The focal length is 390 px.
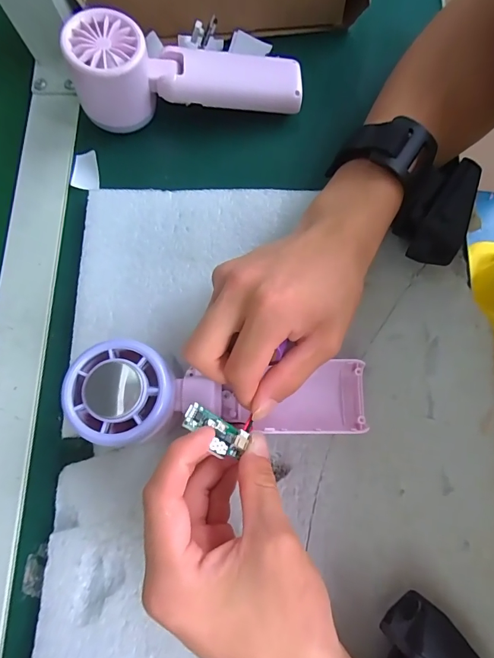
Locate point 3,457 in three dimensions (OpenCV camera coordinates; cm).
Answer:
(-16.0, 8.5, 26.0)

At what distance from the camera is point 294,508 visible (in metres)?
0.239

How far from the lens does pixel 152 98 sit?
0.985 feet

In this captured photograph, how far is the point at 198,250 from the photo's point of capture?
27.9 centimetres

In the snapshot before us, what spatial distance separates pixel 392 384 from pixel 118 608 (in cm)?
21.5

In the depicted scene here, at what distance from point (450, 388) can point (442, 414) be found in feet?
0.057

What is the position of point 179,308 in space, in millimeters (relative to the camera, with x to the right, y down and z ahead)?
(-47, -14, 271)

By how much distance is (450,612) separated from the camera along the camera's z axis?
220 mm

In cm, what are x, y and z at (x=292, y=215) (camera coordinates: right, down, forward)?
(3.3, -8.1, 27.9)

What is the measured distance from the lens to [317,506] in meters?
0.238

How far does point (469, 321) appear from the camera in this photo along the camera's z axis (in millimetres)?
258

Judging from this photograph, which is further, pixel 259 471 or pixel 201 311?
pixel 201 311

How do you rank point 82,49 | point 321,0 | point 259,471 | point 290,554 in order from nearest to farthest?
1. point 290,554
2. point 259,471
3. point 82,49
4. point 321,0

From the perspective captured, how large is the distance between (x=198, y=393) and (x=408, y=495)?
145 millimetres

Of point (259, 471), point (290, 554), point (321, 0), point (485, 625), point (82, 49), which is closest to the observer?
point (290, 554)

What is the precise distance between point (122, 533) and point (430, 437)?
0.201 metres

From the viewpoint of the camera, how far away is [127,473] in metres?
0.243

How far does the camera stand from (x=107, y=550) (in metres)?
0.236

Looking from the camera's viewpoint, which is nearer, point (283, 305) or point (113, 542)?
point (283, 305)

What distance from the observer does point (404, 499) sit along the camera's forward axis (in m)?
0.236

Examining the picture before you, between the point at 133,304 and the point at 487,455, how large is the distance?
0.250 meters

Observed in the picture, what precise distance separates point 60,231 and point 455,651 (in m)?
0.357

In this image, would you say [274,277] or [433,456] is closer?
[274,277]
